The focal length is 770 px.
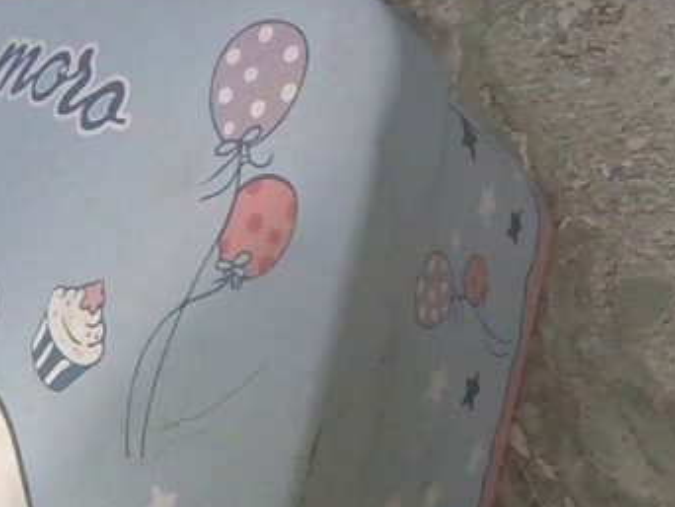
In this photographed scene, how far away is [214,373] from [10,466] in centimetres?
3.8

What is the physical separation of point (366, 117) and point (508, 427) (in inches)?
3.17

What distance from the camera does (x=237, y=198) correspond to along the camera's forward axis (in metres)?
0.099

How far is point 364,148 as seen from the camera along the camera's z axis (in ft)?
0.298

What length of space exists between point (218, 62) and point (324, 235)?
3.1cm

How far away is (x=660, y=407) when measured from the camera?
0.443 ft

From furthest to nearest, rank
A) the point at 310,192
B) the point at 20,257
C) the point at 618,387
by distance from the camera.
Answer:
the point at 618,387 > the point at 20,257 > the point at 310,192

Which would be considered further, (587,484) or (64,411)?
(587,484)

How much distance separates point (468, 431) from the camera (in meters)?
0.129

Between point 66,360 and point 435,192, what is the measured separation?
0.056 metres

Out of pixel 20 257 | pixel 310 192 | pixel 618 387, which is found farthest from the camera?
pixel 618 387

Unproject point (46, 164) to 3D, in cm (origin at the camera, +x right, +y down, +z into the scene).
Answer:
(-4.3, -1.3, 12.0)

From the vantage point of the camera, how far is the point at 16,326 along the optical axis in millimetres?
116

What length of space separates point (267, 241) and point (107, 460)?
0.118 ft

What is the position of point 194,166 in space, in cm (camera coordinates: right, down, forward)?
(-1.9, -1.1, 10.4)

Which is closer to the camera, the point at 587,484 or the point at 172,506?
the point at 172,506

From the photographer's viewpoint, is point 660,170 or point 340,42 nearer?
point 340,42

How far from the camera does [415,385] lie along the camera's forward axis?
108 millimetres

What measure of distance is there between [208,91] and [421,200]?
3.2 cm

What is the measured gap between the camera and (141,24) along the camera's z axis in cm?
11.6

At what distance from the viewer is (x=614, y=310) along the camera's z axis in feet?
0.471

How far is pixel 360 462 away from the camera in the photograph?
0.097 meters

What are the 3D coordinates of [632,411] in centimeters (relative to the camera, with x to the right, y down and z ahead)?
(5.5, 2.9, 13.7)
